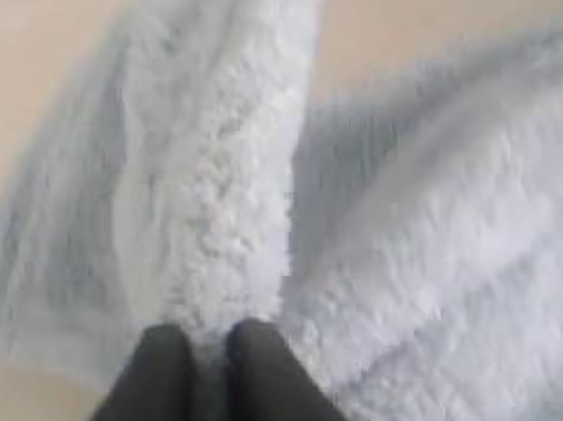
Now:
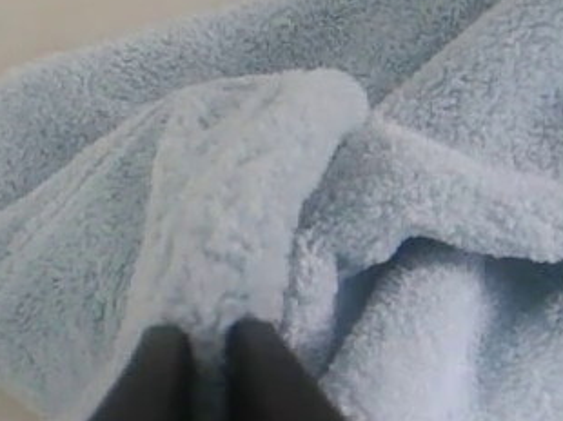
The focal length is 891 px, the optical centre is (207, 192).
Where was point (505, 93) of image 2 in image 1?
out of view
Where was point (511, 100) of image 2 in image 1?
out of view
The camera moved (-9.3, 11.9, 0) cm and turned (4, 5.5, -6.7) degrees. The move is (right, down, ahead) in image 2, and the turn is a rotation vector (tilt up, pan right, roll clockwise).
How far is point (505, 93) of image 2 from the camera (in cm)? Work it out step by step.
In image 1: out of view, so can't triangulate
Depth ≈ 21.6 cm
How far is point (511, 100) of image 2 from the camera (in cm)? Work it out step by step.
In image 1: out of view, so can't triangulate
Depth ≈ 21.6 cm
